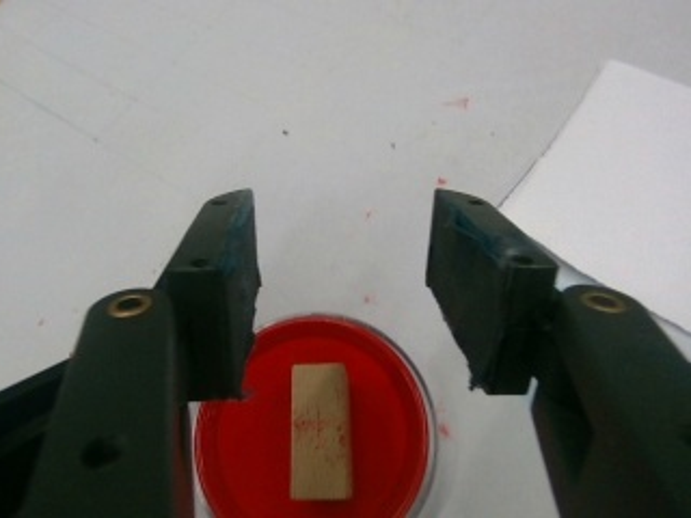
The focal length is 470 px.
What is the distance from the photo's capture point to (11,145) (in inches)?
9.36

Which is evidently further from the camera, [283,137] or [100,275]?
[283,137]

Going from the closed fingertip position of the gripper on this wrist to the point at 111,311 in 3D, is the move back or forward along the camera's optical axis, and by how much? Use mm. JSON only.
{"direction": "back", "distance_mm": 35}

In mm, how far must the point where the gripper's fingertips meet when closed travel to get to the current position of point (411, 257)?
83

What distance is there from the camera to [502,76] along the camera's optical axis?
0.219 meters

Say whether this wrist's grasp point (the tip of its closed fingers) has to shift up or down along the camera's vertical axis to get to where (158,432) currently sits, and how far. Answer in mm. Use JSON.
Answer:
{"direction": "down", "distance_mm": 24}

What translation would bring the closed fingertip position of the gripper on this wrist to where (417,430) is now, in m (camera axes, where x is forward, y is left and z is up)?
(0.038, -0.023, -0.058)

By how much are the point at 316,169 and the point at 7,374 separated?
15.5 centimetres

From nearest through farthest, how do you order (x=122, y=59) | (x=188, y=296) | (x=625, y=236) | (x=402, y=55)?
(x=188, y=296) < (x=625, y=236) < (x=402, y=55) < (x=122, y=59)

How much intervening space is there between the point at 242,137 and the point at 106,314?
0.164 metres

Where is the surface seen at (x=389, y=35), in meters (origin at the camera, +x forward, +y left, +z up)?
(0.238, -0.022, 0.113)

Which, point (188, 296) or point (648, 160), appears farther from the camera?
point (648, 160)

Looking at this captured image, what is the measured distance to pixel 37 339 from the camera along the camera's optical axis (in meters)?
0.188

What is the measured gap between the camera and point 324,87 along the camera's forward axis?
22.9 cm

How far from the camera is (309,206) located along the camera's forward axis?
0.202 metres

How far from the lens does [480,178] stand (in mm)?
198

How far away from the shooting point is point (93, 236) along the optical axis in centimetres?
20.7

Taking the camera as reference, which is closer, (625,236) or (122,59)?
(625,236)

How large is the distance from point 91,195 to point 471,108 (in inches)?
7.16

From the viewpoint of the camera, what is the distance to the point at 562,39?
224 millimetres

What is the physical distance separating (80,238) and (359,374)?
144 mm

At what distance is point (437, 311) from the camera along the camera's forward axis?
0.177 metres

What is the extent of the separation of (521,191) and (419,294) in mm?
61

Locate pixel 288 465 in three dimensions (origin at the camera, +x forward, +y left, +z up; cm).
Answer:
(14.7, 1.8, -6.5)

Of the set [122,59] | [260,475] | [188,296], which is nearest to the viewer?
[188,296]

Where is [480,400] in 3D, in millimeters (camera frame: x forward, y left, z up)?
(162, -46, -48)

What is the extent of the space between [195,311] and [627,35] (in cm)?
23.8
